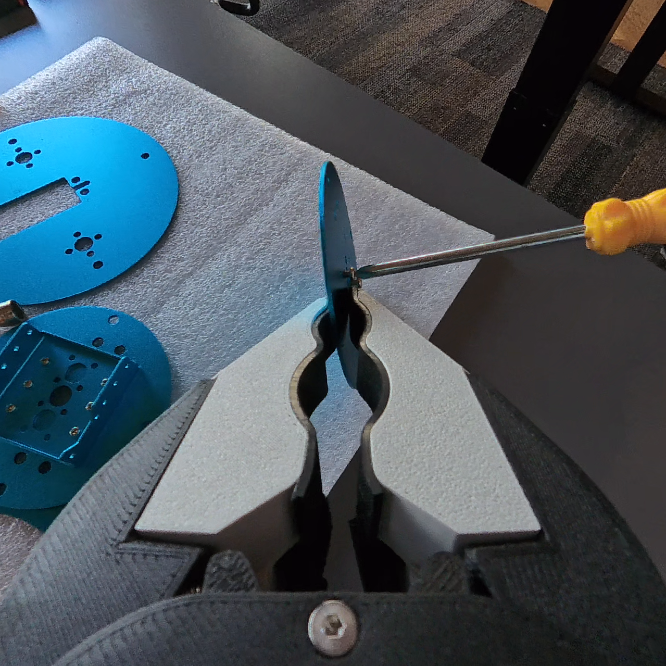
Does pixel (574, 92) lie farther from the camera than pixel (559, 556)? yes
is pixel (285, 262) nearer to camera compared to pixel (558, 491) no
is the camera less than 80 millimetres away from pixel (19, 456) no
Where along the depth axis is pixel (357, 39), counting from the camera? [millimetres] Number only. 1476
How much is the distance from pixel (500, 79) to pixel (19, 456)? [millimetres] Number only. 1674
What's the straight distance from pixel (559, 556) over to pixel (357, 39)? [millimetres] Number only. 1767
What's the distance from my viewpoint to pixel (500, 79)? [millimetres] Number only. 1399
